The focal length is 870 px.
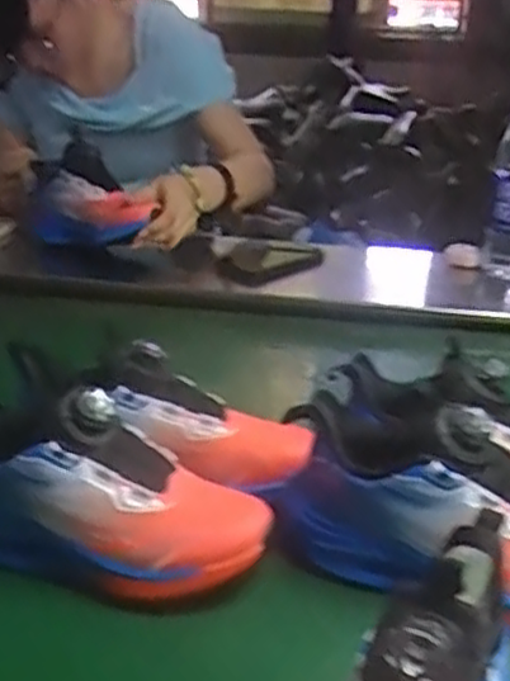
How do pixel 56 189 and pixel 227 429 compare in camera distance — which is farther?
pixel 56 189

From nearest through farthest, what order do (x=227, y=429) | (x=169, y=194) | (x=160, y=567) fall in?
1. (x=160, y=567)
2. (x=227, y=429)
3. (x=169, y=194)

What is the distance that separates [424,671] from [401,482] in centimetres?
20.1

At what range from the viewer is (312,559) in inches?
22.28

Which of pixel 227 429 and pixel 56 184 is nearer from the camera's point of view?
pixel 227 429

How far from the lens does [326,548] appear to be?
1.850 ft

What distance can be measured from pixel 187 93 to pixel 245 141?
0.142m

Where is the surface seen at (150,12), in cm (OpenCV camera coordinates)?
(-16.3, -51.2, 138.1)

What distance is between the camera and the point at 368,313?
1.006 m

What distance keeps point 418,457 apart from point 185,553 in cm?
16.0

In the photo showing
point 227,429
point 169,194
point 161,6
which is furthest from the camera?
point 161,6

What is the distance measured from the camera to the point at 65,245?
3.648ft

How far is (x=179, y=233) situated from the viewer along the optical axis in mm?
1122

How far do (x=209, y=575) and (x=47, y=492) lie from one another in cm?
11.6

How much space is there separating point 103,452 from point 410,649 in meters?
0.292

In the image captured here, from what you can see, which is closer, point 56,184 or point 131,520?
point 131,520

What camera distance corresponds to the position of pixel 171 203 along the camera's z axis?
1108 mm

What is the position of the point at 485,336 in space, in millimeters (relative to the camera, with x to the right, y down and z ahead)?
(277, -4, 1040)

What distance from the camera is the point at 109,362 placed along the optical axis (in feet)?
2.143

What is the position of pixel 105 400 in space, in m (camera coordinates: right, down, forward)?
(-0.099, 0.040, 0.578)

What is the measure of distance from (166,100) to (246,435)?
919 mm

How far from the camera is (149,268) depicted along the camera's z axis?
1228 millimetres

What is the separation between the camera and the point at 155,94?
1.411 m
